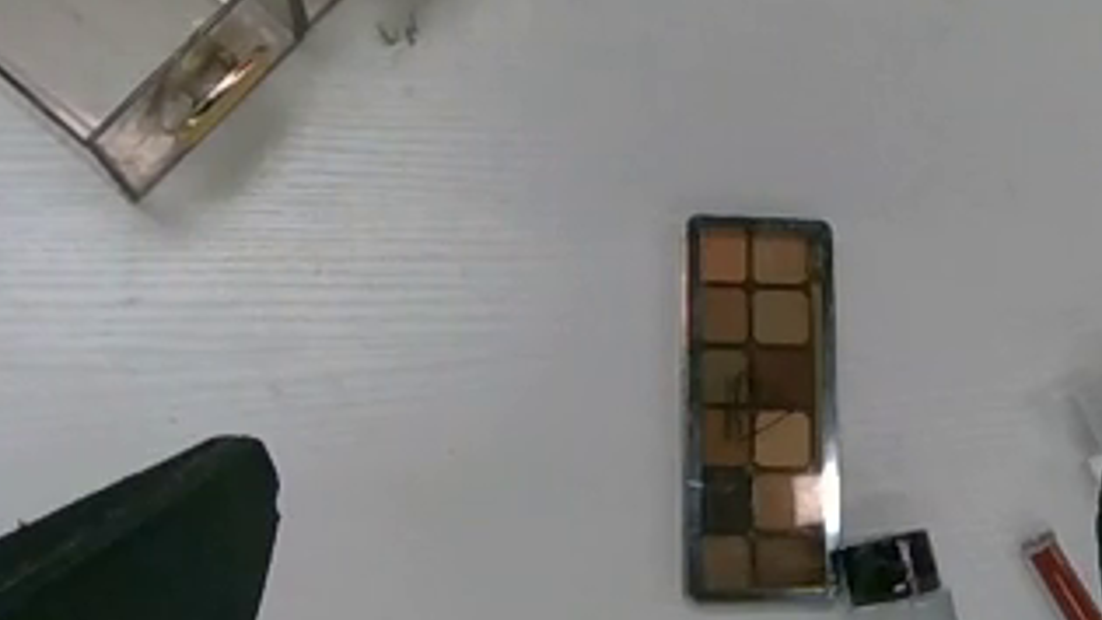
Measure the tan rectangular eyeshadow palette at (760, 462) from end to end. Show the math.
Physical size ≈ 12.8 cm
Opposite edges: (760, 218), (760, 600)
Size in pixels = 600 - 218 = 382 px
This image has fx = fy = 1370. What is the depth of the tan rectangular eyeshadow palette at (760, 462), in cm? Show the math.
Distance from the camera = focal length × physical size / size in pixels = 1370 × 12.8 / 382 = 45.9 cm
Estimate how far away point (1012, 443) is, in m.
0.48
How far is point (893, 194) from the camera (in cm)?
49.0
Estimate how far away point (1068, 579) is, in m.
0.47
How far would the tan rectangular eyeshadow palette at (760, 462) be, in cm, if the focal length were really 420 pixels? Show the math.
Distance from the camera = focal length × physical size / size in pixels = 420 × 12.8 / 382 = 14.1 cm
